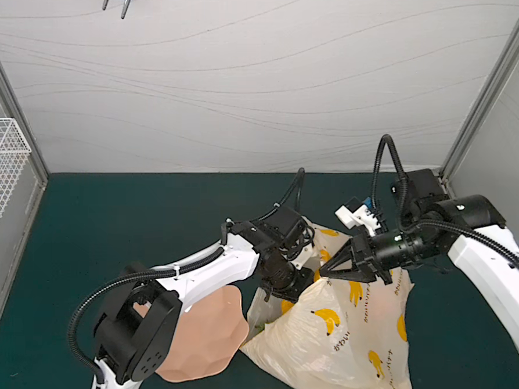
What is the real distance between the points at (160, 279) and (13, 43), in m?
0.751
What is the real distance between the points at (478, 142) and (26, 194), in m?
1.257
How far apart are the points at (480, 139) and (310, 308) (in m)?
0.772
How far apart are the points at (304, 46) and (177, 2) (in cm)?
29.6
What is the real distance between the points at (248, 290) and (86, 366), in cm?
46.2
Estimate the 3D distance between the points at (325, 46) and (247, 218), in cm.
49.3
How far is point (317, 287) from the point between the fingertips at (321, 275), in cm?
2.4
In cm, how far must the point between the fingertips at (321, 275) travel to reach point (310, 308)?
5.9
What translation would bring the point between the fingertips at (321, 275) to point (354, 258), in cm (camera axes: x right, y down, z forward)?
3.5, -3.8, -7.5
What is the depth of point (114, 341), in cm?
53.4
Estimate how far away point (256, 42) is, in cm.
96.3
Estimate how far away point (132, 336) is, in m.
0.531
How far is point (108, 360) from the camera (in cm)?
56.9
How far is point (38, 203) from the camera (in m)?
1.210
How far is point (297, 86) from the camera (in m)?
1.037
